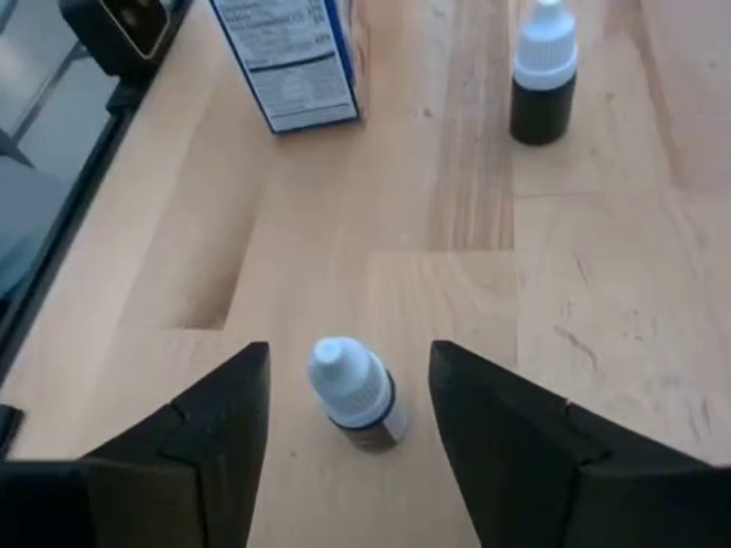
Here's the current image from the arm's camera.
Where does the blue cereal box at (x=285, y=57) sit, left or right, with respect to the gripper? left
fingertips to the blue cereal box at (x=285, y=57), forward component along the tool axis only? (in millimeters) 99
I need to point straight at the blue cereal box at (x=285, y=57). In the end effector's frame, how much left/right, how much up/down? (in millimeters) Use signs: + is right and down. -17, -68
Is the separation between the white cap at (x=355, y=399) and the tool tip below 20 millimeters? Yes.
